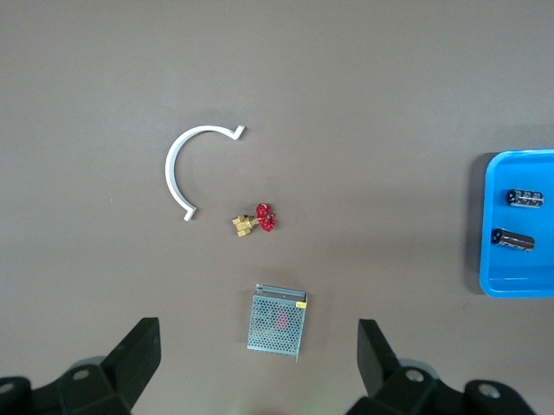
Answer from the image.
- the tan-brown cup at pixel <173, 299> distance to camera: No tan-brown cup in this image.
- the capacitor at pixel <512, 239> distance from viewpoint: 586 millimeters.
